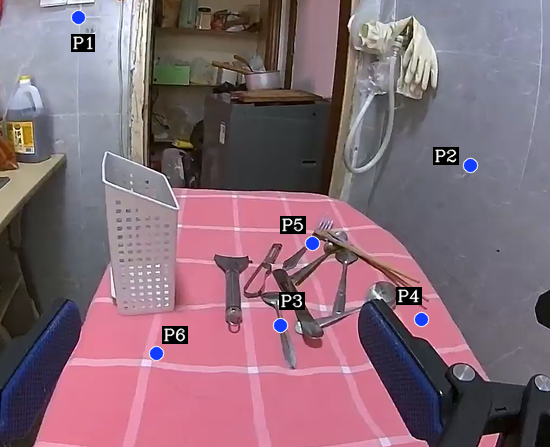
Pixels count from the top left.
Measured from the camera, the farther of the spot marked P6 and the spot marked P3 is the spot marked P3.
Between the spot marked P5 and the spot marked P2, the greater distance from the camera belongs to the spot marked P2.
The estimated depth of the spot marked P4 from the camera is 40.8 cm.
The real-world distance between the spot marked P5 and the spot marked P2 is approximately 52.3 cm.
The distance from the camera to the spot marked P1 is 68.5 cm.
